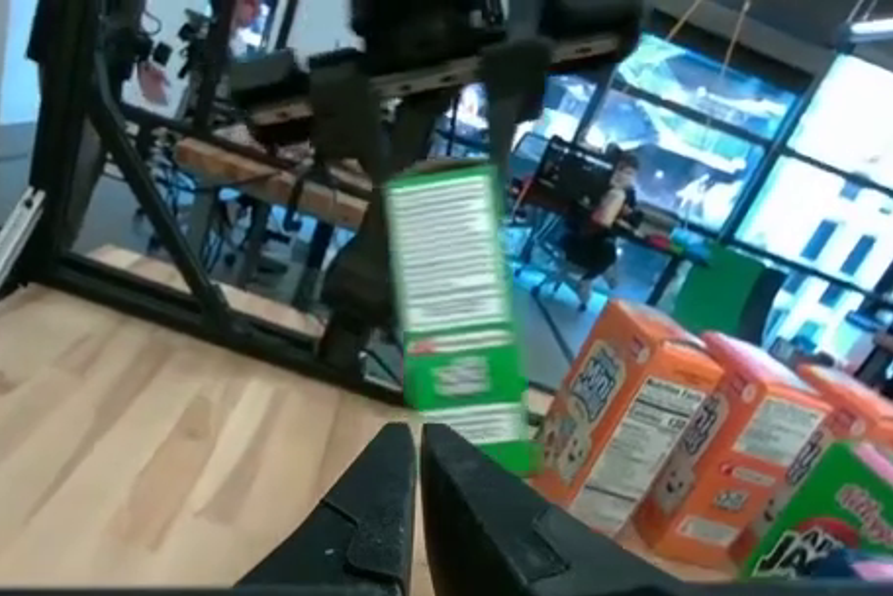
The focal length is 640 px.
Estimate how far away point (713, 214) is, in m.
4.515
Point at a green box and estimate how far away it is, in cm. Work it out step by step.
Pixel: (465, 385)
Edge pixels: (401, 331), (510, 315)
Apparent size = √((510 - 401)² + (331 - 315)²) = 110 px
Real size ≈ 4.1 cm
Depth = focal length × real size / apparent size = 640 × 4.1 / 110 = 23.9 cm
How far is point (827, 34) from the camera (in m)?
4.108
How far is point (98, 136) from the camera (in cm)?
69.7
